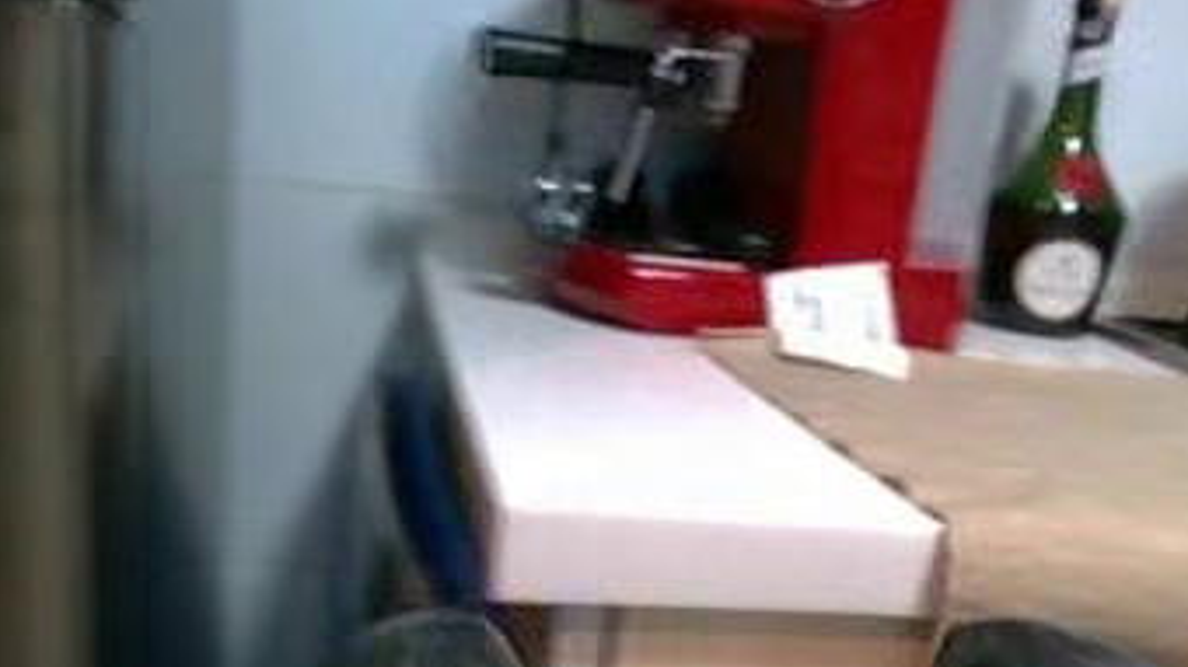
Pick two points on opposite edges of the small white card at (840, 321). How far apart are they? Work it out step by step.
Real size ≈ 7.9 cm
Edge pixels: (766, 321), (896, 321)
Apparent size = 896 - 766 = 130 px
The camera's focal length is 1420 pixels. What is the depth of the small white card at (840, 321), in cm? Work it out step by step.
Distance from the camera = focal length · real size / apparent size = 1420 · 7.9 / 130 = 86.3 cm
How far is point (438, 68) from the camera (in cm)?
93.1
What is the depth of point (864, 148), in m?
0.799
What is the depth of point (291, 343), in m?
0.970
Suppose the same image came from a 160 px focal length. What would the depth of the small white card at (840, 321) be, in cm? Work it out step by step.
Distance from the camera = focal length · real size / apparent size = 160 · 7.9 / 130 = 9.7 cm
